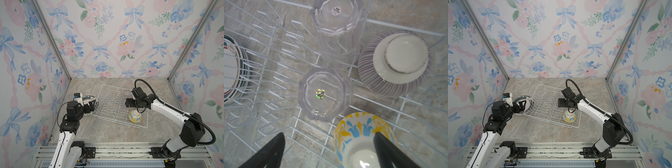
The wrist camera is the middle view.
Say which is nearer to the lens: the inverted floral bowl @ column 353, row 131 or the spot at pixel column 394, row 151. The closer one is the spot at pixel column 394, row 151.
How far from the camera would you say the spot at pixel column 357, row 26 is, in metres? Estimated at 0.120 metres.
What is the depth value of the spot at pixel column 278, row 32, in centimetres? Roughly 26.6 centimetres from the viewpoint.
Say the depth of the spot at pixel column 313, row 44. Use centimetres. Maybe 24.4 centimetres.
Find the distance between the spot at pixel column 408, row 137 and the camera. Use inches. Its depth is about 7.9 inches.
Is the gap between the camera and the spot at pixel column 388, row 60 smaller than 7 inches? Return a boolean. True
